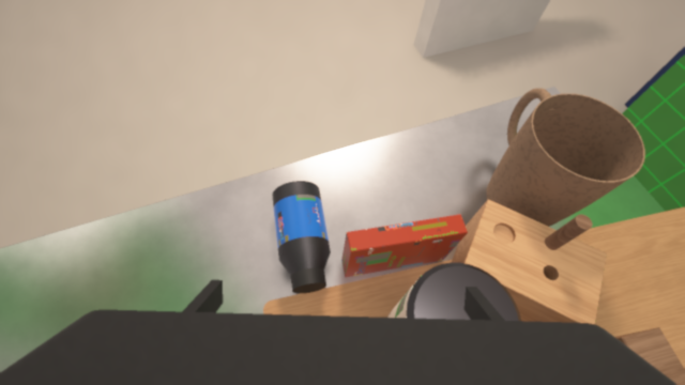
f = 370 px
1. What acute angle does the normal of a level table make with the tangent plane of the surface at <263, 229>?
about 90°
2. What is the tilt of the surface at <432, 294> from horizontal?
about 0°
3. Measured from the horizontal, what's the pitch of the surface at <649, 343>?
about 0°
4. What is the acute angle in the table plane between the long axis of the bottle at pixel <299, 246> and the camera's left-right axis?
about 80°
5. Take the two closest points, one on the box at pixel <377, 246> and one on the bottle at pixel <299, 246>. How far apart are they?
about 0.4 inches
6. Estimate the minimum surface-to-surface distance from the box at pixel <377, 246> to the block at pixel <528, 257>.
about 0.3 inches
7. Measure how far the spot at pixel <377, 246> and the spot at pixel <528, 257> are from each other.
about 5.0 inches
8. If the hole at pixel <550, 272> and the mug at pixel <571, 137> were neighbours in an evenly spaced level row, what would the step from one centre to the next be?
about 4.1 inches
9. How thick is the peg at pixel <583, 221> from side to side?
about 0.5 inches
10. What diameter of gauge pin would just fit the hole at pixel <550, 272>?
about 0.5 inches
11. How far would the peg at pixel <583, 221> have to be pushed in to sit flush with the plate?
about 1.7 inches
